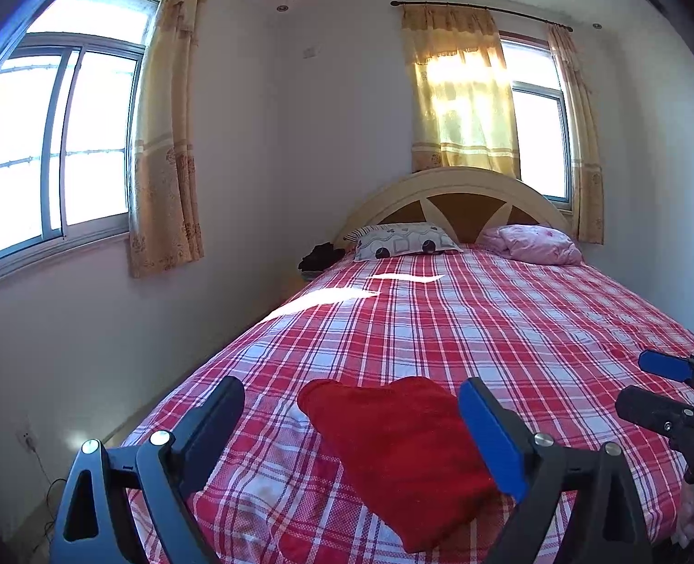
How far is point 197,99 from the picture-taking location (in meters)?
1.240

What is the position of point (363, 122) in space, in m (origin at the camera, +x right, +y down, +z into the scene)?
(0.122, -1.185, 1.852)

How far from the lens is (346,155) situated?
6.428 feet

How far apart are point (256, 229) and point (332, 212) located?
1.905 feet

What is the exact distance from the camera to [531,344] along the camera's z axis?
1.794 feet

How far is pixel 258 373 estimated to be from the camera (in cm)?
52.1

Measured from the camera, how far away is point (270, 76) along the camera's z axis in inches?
73.84

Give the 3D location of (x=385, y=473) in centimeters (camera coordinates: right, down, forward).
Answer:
(3.9, 19.4, 23.7)

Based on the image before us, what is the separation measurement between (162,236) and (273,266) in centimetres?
115.4

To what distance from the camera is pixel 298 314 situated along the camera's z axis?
32.30 inches

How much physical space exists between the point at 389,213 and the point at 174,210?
1.402m

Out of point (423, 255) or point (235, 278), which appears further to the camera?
point (235, 278)

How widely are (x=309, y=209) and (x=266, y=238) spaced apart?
0.401 metres

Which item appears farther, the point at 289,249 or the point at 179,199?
the point at 289,249

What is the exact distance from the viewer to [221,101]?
56.38 inches

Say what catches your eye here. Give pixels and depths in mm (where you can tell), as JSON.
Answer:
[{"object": "arched headboard", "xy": [457, 191], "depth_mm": 1772}, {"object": "red-and-white plaid bed sheet", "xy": [507, 314], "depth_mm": 717}, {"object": "small red garment", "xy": [402, 456], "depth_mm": 261}, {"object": "window", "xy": [58, 144]}, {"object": "patterned pillow", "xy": [404, 241], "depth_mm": 1510}]

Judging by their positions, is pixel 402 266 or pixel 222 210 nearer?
pixel 402 266

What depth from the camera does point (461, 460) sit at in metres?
0.241
